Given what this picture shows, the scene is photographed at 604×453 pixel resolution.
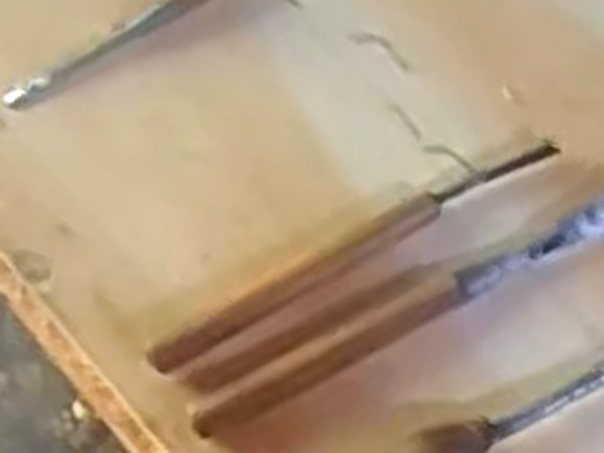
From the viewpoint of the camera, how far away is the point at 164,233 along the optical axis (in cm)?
72.1

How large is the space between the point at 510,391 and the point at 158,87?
0.237 meters

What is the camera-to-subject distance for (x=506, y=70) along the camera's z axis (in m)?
0.748

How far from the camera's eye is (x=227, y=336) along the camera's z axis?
71.1 centimetres

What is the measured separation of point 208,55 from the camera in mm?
739

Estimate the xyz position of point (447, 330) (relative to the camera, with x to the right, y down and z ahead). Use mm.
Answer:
(73, 52, 708)

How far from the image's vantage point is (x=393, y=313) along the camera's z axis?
2.333 ft

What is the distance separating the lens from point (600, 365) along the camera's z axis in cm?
70.3

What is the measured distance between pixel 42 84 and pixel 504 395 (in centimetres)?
28.8

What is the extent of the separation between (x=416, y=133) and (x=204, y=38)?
4.81 inches

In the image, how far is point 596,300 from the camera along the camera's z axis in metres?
0.710

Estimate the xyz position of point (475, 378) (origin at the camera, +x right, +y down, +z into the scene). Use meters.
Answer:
(0.086, 0.075, 0.704)

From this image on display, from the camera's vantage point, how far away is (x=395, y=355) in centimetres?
70.6

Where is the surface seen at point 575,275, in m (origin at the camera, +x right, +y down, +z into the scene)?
(0.138, 0.025, 0.714)

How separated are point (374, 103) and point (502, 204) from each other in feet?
0.277

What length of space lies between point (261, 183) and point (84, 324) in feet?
0.373

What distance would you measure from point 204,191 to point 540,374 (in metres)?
0.191

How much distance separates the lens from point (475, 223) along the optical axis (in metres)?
0.722
